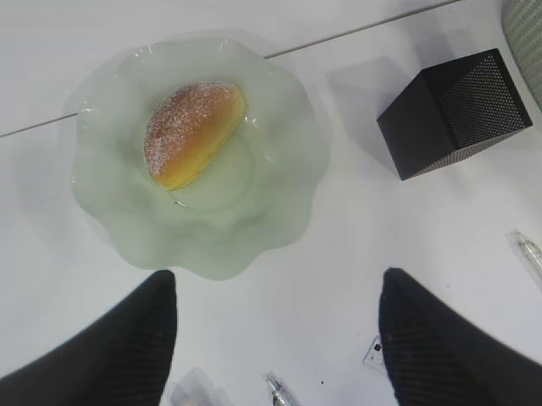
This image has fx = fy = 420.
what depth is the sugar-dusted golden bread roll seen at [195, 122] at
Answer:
Approximately 35.5 cm.
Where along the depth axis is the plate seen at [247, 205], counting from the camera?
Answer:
Estimated at 40.9 cm.
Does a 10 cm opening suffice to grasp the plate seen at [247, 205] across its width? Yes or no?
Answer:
no
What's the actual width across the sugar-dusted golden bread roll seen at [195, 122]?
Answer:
Something like 6.4 cm.
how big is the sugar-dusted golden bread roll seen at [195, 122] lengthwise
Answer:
10.7 cm end to end.
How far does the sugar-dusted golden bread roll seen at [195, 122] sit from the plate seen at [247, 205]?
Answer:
Around 10.0 cm, point to point.
